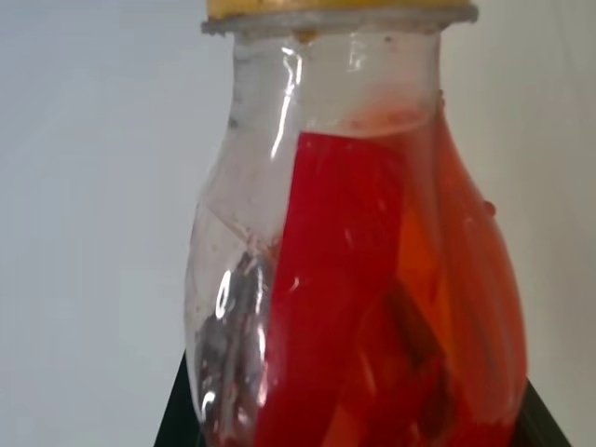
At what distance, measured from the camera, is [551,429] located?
6.6 cm

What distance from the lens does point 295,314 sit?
6.7 cm

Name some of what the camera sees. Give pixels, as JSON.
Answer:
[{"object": "yellow ring", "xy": [340, 12]}, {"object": "drink", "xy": [391, 308]}]

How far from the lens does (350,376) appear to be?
5.8 centimetres

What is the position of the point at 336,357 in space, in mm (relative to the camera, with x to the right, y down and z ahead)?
(6, 22, 60)

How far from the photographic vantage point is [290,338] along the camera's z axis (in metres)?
0.06

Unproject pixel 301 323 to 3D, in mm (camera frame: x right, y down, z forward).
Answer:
(1, 17, 65)

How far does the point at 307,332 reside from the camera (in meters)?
0.06

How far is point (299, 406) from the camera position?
5.6cm

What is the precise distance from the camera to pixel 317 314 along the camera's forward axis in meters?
0.07

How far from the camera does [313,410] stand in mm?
56
